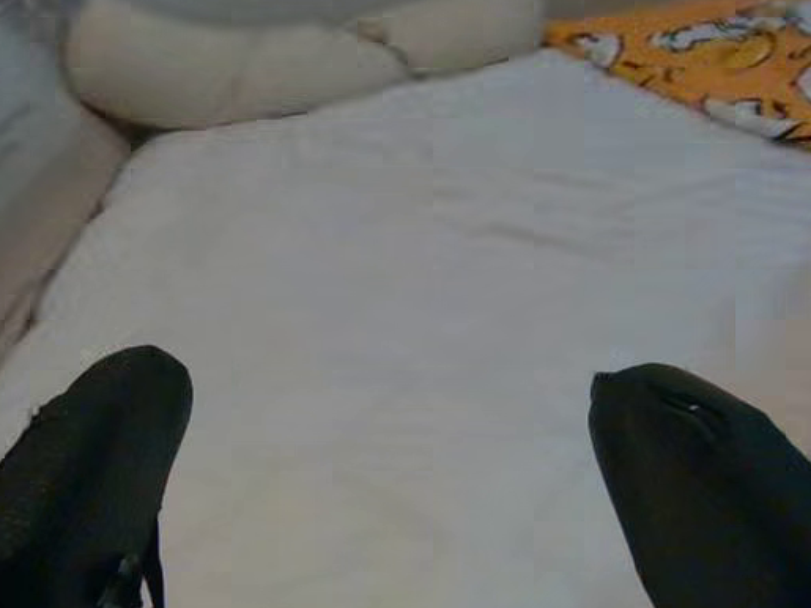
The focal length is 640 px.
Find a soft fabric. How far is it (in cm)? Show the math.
Position in the image: (477, 25)
Opposite edges: (389, 47), (542, 9)
Span in pixels = sqrt((542 - 389)^2 + (47 - 9)^2) = 158 px
True span ≈ 24.7 cm
Distance from the camera = focal length * true span / span in pixels = 640 * 24.7 / 158 = 100.1 cm
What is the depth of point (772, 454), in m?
0.070
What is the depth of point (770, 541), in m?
0.064
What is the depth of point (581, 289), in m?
0.469
